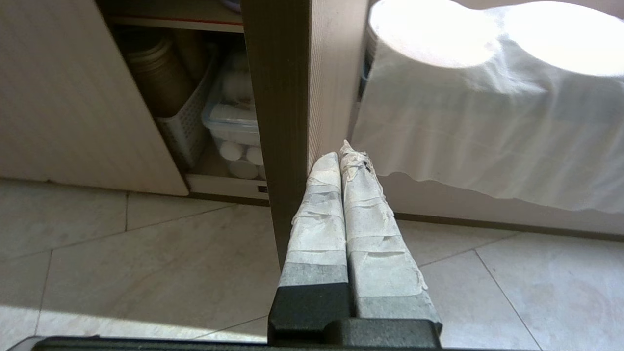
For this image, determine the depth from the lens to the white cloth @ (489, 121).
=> 59.8 cm
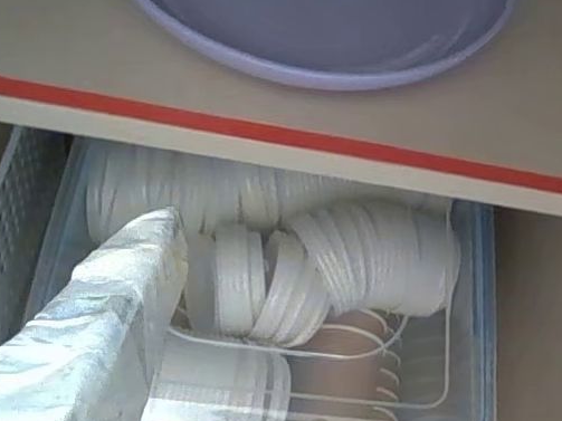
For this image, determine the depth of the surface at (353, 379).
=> 49.3 cm
